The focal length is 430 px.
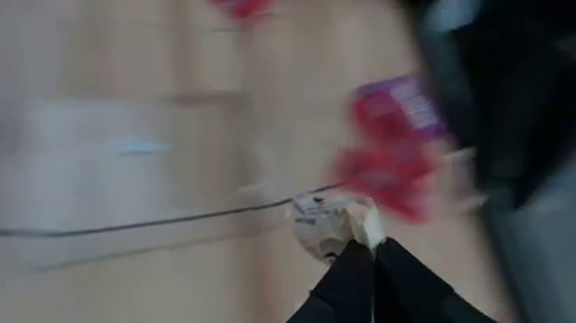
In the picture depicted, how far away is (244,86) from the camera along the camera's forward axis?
0.458m

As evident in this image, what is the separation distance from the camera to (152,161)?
0.387 m

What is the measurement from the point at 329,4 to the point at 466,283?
38.2 cm

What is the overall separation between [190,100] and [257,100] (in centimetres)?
6.8

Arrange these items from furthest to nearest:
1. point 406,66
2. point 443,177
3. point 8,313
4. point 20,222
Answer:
point 406,66 → point 443,177 → point 20,222 → point 8,313

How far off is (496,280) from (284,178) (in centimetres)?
25.4

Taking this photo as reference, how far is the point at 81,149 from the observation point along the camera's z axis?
0.372m

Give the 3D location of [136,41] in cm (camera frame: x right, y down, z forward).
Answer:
(-15.0, -11.9, 44.3)

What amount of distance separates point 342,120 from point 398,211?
118 millimetres

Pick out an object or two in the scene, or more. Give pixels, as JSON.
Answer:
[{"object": "whitish-cream candy", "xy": [333, 226]}]

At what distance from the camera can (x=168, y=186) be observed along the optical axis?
0.380m

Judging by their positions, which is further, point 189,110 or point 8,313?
point 189,110

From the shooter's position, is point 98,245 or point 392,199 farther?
point 392,199

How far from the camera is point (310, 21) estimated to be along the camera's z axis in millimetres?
539

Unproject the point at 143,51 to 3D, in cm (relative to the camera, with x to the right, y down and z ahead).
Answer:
(-14.2, -10.8, 43.9)

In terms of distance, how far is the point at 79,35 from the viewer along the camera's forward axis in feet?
1.393

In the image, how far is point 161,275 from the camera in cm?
34.2

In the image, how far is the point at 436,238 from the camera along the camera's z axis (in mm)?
441
